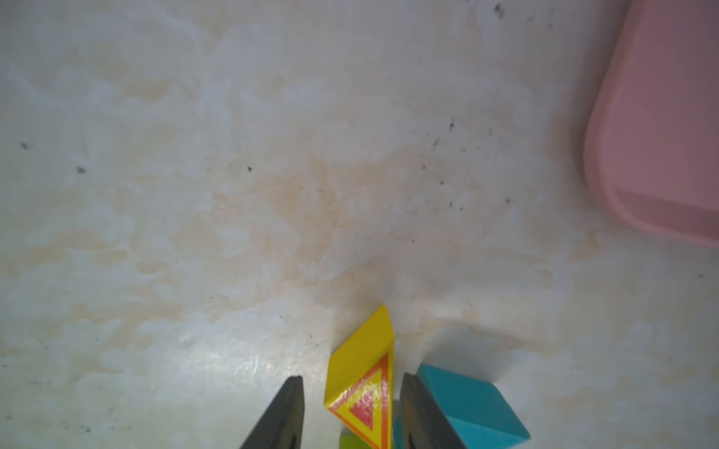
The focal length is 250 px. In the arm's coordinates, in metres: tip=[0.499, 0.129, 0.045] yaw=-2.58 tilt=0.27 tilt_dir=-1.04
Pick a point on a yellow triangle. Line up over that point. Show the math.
Yellow triangle: pixel (362, 350)
Going straight down, the gripper lands at: (356, 371)
Offset right in the image ≈ 0.003 m
Offset up in the image ≈ 0.004 m
Image right, in the arm's axes = (cos(yaw), sin(yaw)) = (cos(-2.58), sin(-2.58)) = (-0.846, -0.533)
Image up, in the arm's axes = (-sin(yaw), cos(yaw)) = (0.533, -0.846)
Move = offset right × image right + offset up × image up = 0.003 × (-0.846, -0.533) + 0.004 × (0.533, -0.846) = (0.000, -0.005) m
Target = tip + move = (0.499, 0.129) + (0.000, -0.005) = (0.499, 0.124) m
Distance to move = √(0.000² + (-0.005)²) = 0.005 m
Lined up already (within 0.02 m)? 0.005 < 0.02, so yes
